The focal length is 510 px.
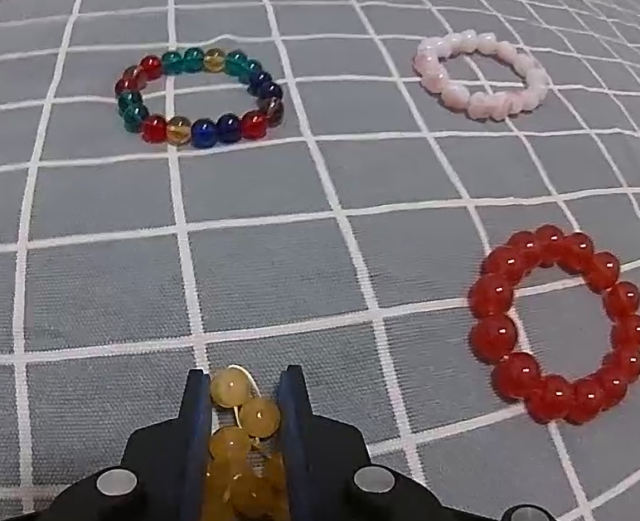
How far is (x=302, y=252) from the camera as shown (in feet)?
0.508

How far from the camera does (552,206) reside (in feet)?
0.630

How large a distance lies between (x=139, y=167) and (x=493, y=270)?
0.403ft

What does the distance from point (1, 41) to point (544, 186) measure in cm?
25.7

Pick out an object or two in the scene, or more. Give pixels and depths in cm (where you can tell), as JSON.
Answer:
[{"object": "red bead bracelet", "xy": [558, 324]}, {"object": "pink bead bracelet", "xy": [482, 75]}, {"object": "multicolour bead bracelet", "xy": [201, 97]}, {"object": "grey checked bedspread", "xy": [80, 261], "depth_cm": 13.8}, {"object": "yellow bead bracelet", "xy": [241, 464]}]

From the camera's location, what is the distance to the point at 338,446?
87 millimetres

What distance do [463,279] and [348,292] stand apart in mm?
40

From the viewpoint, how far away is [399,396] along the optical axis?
0.446ft

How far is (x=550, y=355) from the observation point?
0.153m

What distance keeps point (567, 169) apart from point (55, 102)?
8.62 inches

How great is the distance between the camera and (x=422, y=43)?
23.0 centimetres

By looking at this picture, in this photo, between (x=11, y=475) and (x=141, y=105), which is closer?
(x=11, y=475)

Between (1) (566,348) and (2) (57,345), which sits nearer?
(2) (57,345)

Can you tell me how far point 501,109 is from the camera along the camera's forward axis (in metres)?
0.215

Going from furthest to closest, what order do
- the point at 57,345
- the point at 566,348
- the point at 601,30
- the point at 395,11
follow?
the point at 601,30 → the point at 395,11 → the point at 566,348 → the point at 57,345

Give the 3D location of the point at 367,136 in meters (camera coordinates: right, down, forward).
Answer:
(0.019, -0.047, 0.192)

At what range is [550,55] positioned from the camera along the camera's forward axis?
274mm

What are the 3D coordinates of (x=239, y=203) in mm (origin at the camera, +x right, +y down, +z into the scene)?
(-26, -18, 162)
